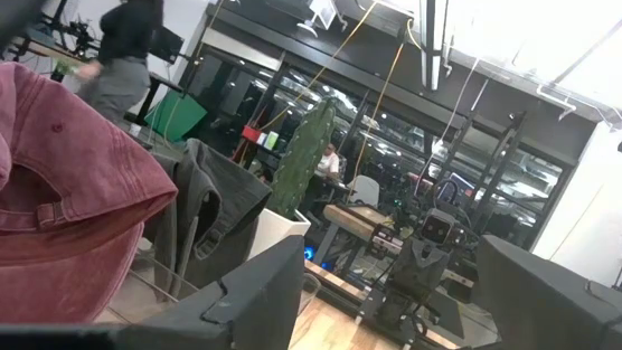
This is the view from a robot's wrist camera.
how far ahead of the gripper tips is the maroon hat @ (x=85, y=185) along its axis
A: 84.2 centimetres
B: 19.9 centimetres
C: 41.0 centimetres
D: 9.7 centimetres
B

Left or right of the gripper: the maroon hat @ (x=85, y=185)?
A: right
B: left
B

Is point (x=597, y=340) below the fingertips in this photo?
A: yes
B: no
A

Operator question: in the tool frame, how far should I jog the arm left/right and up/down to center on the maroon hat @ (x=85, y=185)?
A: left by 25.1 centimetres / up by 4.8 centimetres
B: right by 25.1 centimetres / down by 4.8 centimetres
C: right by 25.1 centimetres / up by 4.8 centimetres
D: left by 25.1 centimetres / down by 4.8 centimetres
D

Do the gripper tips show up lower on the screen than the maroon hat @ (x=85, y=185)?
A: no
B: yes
B

